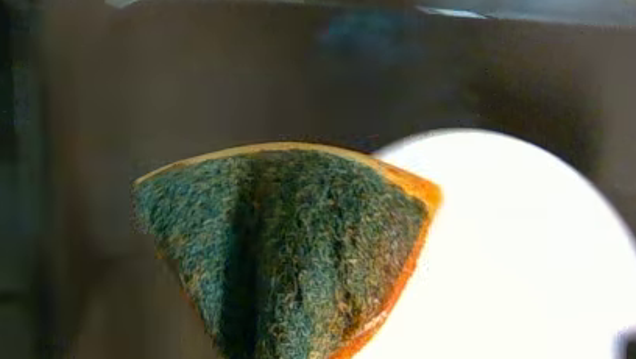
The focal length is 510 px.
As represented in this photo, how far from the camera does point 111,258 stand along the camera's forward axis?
0.579 ft

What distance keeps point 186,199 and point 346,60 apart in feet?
0.496

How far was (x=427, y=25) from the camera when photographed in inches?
9.95

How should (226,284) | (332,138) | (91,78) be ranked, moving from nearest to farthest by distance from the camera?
(226,284) → (91,78) → (332,138)

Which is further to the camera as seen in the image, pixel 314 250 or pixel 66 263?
pixel 66 263

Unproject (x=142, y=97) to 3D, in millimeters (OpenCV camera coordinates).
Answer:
(-68, -31, 193)

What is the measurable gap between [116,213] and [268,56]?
3.57 inches

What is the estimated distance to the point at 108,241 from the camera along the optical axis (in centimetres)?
17.7

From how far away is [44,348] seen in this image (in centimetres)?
16.1

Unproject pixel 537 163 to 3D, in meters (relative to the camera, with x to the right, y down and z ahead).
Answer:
(0.093, -0.007, 0.224)

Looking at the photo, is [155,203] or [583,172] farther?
[583,172]

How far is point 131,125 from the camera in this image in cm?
19.0

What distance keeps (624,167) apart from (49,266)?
0.283 m

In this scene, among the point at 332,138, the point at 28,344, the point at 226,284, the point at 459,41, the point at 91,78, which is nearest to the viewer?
the point at 226,284

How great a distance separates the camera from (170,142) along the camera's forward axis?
0.635 ft

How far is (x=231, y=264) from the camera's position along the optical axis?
0.299ft

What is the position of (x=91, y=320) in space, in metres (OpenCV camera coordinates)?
(-0.080, 0.049, 0.169)

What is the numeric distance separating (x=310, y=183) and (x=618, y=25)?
0.280 meters

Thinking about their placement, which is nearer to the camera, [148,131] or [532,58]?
[148,131]

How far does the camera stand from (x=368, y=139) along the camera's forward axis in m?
0.227

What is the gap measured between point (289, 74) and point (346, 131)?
0.035 m

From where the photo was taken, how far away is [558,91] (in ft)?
0.903

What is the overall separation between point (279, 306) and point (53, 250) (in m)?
0.119
